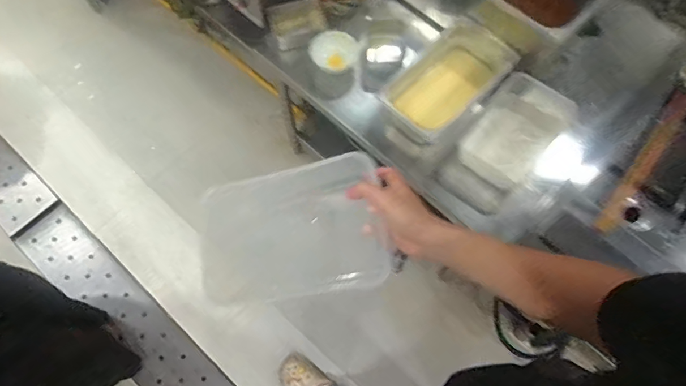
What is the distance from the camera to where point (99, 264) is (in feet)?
4.909

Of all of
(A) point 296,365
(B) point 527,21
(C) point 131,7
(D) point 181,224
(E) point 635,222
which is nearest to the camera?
(E) point 635,222

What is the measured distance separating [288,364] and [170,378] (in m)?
0.382

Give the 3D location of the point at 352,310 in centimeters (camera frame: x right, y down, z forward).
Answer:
(3.1, 38.7, 142.0)

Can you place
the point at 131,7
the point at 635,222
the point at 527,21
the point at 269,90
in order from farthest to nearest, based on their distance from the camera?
the point at 131,7 > the point at 269,90 > the point at 527,21 > the point at 635,222

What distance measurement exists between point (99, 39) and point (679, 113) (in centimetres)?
206.2

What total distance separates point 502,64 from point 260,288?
3.236ft

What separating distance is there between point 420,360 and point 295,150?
33.27 inches

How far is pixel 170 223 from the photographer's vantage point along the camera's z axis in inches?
59.27

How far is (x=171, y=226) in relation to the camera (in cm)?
150.5

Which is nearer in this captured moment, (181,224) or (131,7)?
(181,224)

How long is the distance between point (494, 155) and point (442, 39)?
30.1 centimetres

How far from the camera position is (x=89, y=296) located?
143.5cm

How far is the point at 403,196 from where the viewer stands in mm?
493

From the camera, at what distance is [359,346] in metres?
1.400

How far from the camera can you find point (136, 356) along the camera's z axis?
1.336 meters

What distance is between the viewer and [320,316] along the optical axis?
141.8 centimetres

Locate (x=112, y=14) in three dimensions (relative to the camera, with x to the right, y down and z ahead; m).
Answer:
(-1.000, -0.776, 1.871)

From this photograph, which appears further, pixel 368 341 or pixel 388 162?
pixel 368 341

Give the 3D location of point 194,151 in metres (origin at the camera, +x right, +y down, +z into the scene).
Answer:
(-0.591, -0.163, 1.711)

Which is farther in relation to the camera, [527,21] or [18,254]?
[18,254]

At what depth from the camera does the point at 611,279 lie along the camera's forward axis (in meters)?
0.437

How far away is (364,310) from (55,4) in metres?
1.836
